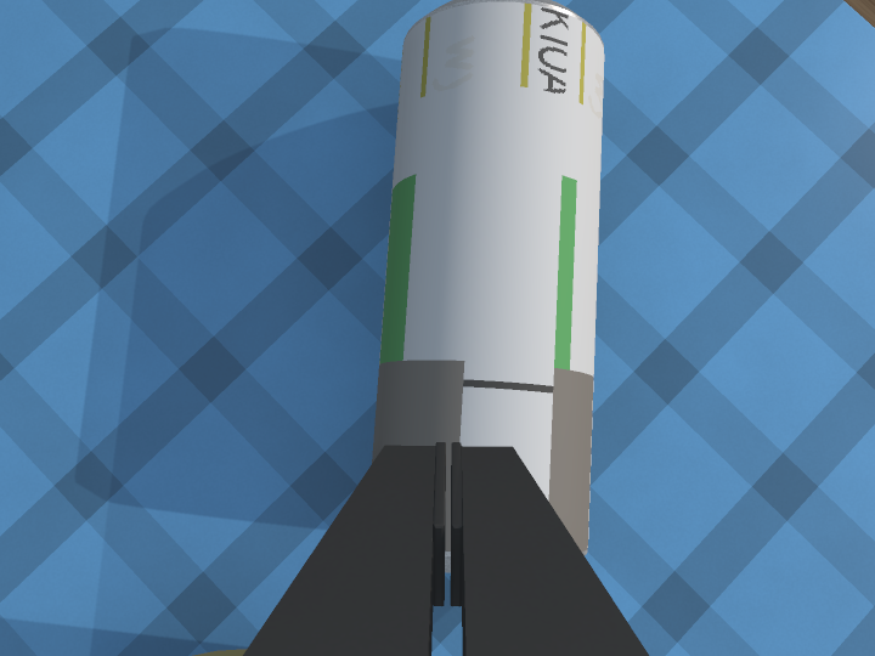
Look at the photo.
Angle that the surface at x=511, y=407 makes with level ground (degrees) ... 7°
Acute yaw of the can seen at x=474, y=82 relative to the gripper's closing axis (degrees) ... 87°
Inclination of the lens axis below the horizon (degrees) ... 82°
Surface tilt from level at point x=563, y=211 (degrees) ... 33°
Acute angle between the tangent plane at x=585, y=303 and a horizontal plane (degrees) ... 54°
